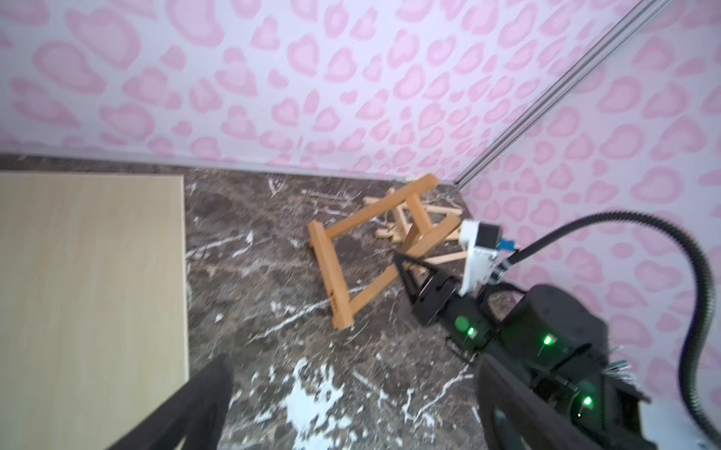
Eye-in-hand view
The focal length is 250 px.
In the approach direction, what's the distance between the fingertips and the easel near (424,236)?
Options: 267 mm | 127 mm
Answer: 267 mm
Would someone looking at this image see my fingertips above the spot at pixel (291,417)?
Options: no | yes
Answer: yes
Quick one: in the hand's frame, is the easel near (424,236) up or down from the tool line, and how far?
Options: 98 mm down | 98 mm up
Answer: 98 mm down
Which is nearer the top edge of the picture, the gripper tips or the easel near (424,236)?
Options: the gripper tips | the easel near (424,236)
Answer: the easel near (424,236)
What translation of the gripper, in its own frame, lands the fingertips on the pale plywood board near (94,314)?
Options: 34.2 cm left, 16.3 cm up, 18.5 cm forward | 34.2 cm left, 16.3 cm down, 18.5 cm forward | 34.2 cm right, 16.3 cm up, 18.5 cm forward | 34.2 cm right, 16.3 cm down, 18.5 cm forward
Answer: 34.2 cm left, 16.3 cm down, 18.5 cm forward
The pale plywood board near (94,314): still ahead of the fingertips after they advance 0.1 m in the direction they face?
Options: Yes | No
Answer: Yes
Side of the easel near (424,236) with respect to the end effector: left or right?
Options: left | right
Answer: right
